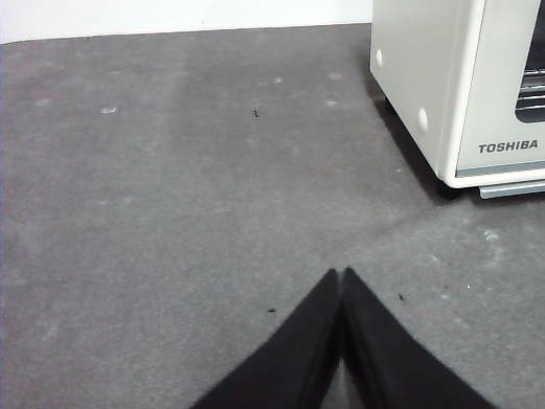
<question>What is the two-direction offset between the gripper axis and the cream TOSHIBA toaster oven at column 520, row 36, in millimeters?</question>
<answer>Move 98 millimeters right and 46 millimeters up.</answer>
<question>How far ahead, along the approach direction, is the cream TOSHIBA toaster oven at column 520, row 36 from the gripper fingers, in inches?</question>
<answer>It's 6.6 inches.</answer>
